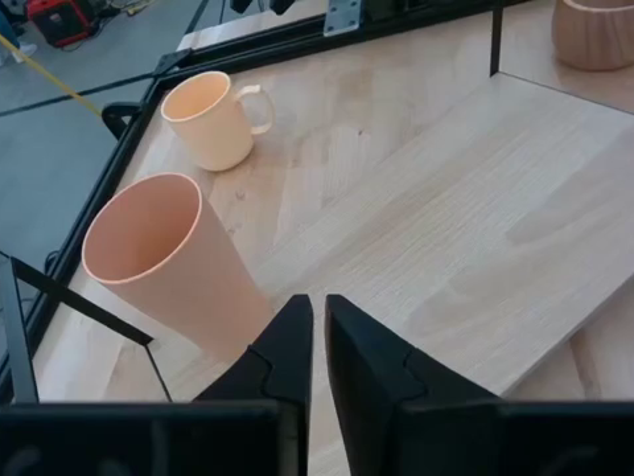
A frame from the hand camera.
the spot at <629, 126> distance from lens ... 33.7 cm
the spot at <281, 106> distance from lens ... 56.6 cm
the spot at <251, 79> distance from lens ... 63.1 cm
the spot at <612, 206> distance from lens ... 30.2 cm
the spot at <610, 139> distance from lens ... 33.4 cm
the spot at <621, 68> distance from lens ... 43.6 cm
